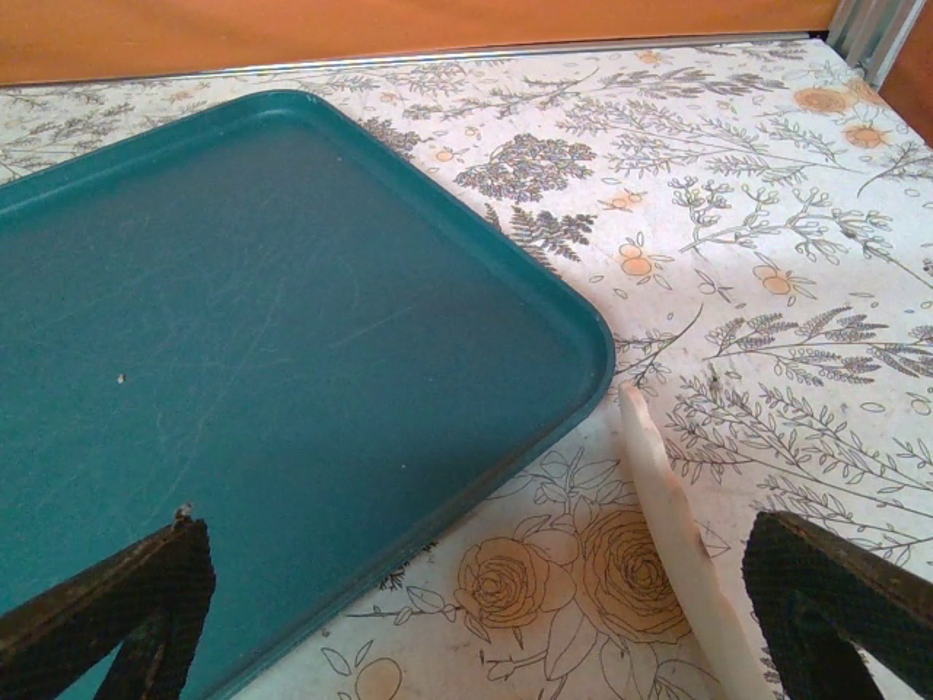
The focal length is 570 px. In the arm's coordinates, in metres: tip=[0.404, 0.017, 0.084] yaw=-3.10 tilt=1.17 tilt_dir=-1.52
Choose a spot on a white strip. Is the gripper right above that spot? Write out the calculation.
White strip: pixel (669, 512)
Where the gripper would land: (486, 653)
Error right in the image ≈ 0.051 m
Error up in the image ≈ 0.029 m
Image right, in the arm's axes = (cos(yaw), sin(yaw)) = (cos(-3.10), sin(-3.10)) = (-0.999, -0.042)
Image up, in the arm's axes = (-sin(yaw), cos(yaw)) = (0.042, -0.999)
Move = error right × image right + error up × image up = 0.051 × (-0.999, -0.042) + 0.029 × (0.042, -0.999) = (-0.050, -0.031) m
Goal = tip + move = (0.404, 0.017) + (-0.050, -0.031) = (0.354, -0.014) m
Length of the move = √((-0.050)² + (-0.031)²) = 0.059 m
Lined up (within 0.02 m)? 0.059 ≥ 0.02, so no
